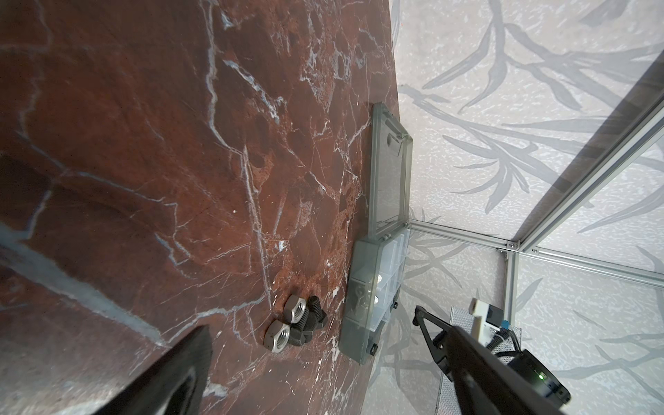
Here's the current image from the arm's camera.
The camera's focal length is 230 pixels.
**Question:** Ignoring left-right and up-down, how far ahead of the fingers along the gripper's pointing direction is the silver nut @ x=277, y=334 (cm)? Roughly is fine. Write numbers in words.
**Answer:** Eight centimetres.

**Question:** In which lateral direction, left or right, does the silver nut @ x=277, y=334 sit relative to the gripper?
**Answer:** Left.

